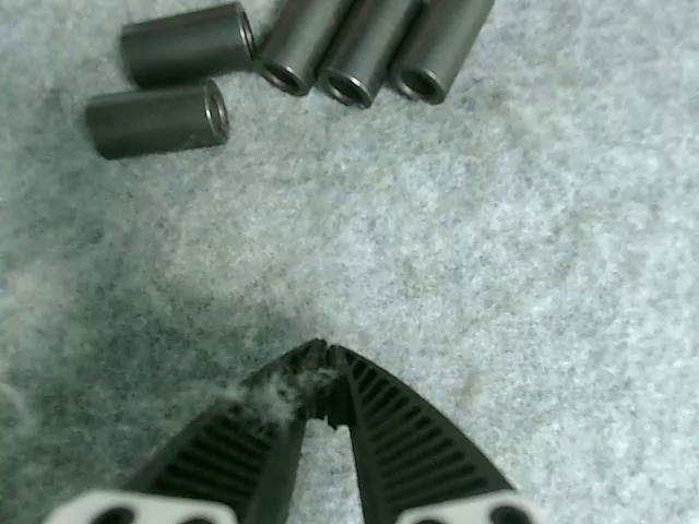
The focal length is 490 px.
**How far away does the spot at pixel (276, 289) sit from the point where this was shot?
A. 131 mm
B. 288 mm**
A

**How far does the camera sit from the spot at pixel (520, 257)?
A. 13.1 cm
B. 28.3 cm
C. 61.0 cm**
A

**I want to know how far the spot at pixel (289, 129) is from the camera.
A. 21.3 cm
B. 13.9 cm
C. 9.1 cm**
B

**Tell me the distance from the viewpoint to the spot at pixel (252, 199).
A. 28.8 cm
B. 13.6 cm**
B

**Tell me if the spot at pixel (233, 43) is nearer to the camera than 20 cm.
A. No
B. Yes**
B

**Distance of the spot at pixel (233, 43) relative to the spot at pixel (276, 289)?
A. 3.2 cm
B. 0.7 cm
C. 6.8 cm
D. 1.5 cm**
C

